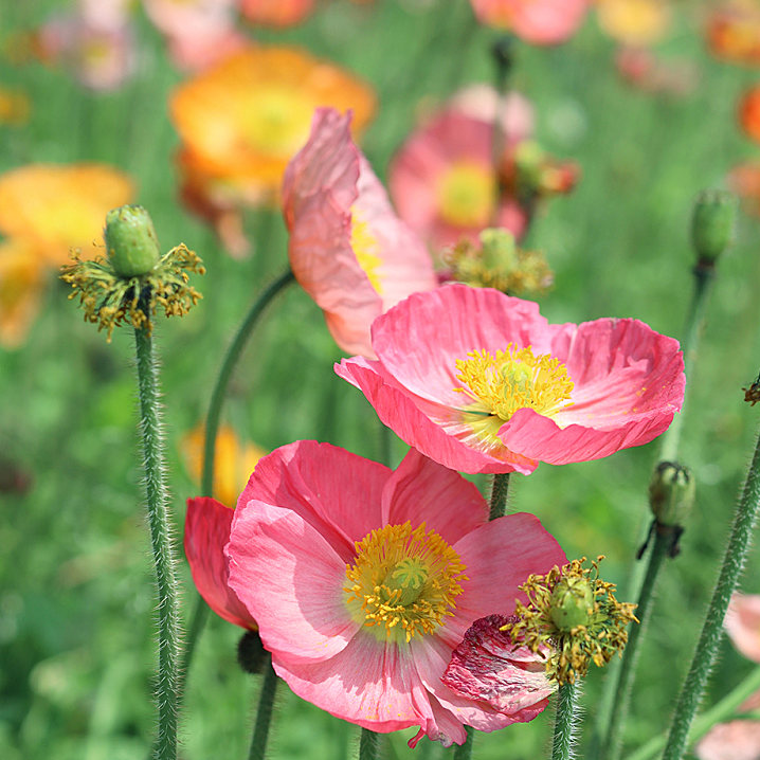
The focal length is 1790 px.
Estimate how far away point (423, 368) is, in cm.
37.0
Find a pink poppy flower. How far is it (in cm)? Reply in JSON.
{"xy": [514, 381], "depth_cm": 36.6}
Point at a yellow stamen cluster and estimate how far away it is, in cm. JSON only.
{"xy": [134, 290], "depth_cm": 33.1}
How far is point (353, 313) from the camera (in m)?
0.397
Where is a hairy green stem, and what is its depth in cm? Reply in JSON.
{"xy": [616, 725], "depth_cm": 37.9}
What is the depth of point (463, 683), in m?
0.324
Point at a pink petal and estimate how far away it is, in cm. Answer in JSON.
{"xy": [419, 421], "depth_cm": 32.7}
